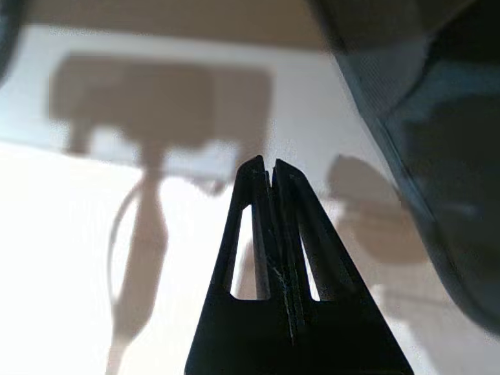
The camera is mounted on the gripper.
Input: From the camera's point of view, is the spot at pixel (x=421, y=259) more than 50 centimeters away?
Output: No.
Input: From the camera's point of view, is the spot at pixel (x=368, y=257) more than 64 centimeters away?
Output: No.
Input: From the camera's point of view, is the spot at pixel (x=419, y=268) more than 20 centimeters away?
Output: Yes.
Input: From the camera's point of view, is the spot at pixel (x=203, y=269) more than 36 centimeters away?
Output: No.
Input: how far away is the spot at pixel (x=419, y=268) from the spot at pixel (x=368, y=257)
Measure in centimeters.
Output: 3.0 centimeters.
